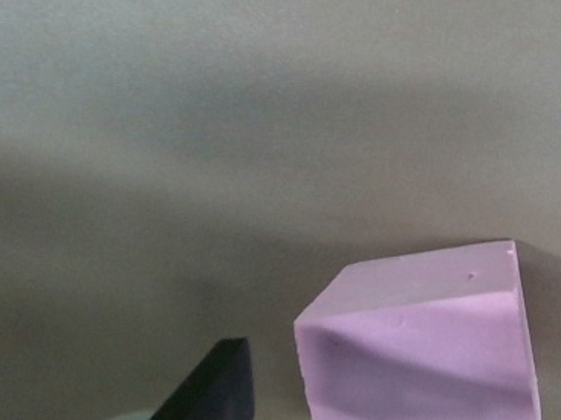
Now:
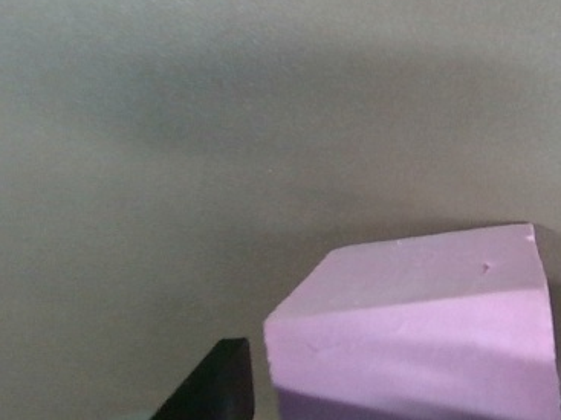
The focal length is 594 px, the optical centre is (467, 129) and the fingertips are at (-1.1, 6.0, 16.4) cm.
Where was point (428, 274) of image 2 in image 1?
[424, 282]
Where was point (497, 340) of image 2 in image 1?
[478, 332]
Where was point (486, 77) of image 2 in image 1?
[474, 116]
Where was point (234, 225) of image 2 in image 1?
[259, 241]
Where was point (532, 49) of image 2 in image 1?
[511, 93]
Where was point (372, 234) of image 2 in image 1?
[379, 251]
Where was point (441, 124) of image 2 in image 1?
[436, 156]
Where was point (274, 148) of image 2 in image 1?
[292, 174]
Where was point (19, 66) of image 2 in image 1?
[66, 89]
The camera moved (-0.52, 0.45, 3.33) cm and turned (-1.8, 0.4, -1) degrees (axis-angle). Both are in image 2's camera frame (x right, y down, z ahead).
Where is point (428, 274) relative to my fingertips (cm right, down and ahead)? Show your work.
Match in image 1: (424, 282)
Lens distortion: small
Corrected for the turn = (424, 282) rotated by (1.8, -0.4, 1) degrees = (418, 262)
Shift in y = 262 - 274 = -12 px
Pixels from centre = 262 - 129 = 133 px
Depth = (focal length × move down - pixels from centre × move ahead) / shift = (594 × 0.45 - 133 × 3.33) / (-12) = (267.3 - 442.89) / (-12) = -175.59 / (-12) = 14.6 cm
Right of the camera = (x - centre x) × depth / focal length = (428 - 467) × 14.6 / 594 = -1.0 cm
Down from the camera = (y - centre y) × depth / focal length = (274 - 129) × 14.6 / 594 = 3.6 cm
Offset = (right, down, depth) - fingertips = (-1.0, 3.6, 14.6) - (-1.1, 6.0, 16.4) = (0.1, -2.4, -1.8) cm
Would the fingertips close on that exact spot? no
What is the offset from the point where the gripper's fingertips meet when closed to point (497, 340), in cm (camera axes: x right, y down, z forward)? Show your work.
Match in image 1: (478, 332)
Lens distortion: small
Corrected for the turn = (478, 332) rotated by (1.8, -0.4, 1) degrees = (470, 311)
Shift in y = 311 - 340 = -29 px
Pixels from centre = 311 - 129 = 182 px
Depth = (focal length × move down - pixels from centre × move ahead) / shift = (594 × 0.45 - 182 × 3.33) / (-29) = (267.3 - 606.06) / (-29) = -338.76 / (-29) = 11.7 cm
Right of the camera = (x - centre x) × depth / focal length = (497 - 467) × 11.7 / 594 = 0.6 cm
Down from the camera = (y - centre y) × depth / focal length = (340 - 129) × 11.7 / 594 = 4.2 cm
Offset = (right, down, depth) - fingertips = (0.6, 4.2, 11.7) - (-1.1, 6.0, 16.4) = (1.7, -1.8, -4.7) cm
Would the fingertips close on that exact spot? no
